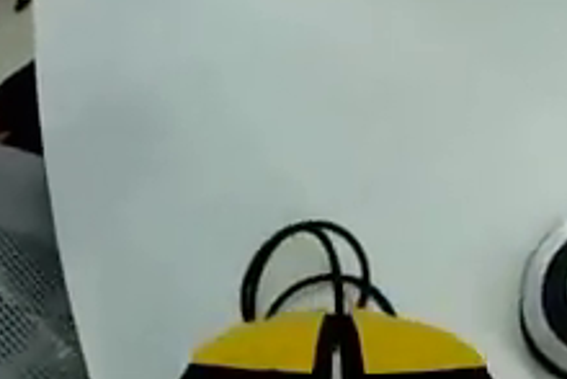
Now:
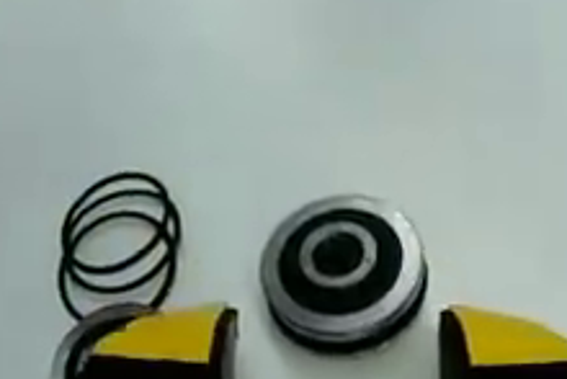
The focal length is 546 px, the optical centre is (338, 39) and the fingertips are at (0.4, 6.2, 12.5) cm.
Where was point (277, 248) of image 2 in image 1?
[534, 284]
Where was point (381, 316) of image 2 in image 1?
out of view
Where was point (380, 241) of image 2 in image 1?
out of view
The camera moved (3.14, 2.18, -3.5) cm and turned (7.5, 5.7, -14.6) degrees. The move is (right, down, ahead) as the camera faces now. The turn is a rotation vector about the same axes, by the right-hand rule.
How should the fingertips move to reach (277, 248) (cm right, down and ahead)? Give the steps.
In image 1: (534, 284)
Lens distortion: too large to triangulate
Depth ≈ 13.6 cm
Right of the camera ≈ -1.6 cm
Down from the camera ≈ 5.5 cm
Offset = (right, down, depth) − fingertips = (-1.6, 5.5, 13.6) − (0.4, 6.2, 12.5) = (-2.0, -0.7, 1.1) cm
If I closed now, would that point be between the fingertips? maybe
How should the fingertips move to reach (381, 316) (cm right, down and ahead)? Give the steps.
In image 1: out of view, so can't triangulate
Depth ≈ 11.7 cm
Right of the camera ≈ 1.0 cm
Down from the camera ≈ 6.5 cm
Offset = (right, down, depth) − fingertips = (1.0, 6.5, 11.7) − (0.4, 6.2, 12.5) = (0.6, 0.3, -0.8) cm
If I closed now, would that point be between the fingertips? yes
